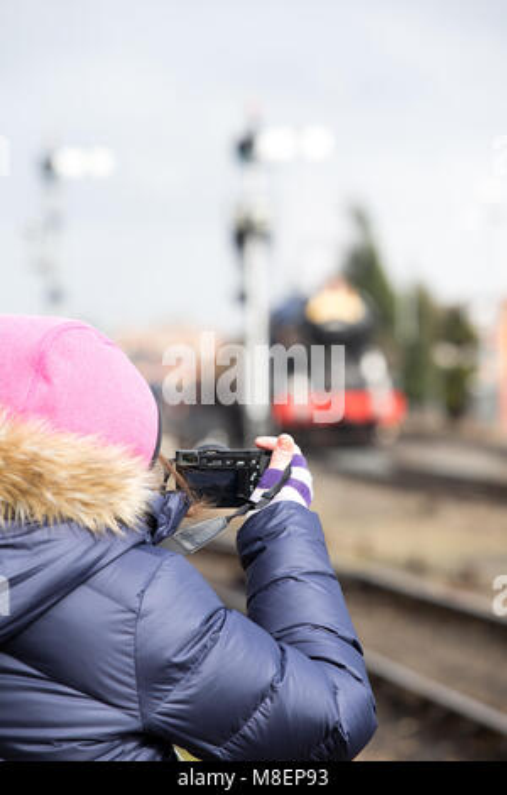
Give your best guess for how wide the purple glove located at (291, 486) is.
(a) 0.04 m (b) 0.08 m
(b)
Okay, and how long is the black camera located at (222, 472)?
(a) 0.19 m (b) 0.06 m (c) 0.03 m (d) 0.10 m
(d)
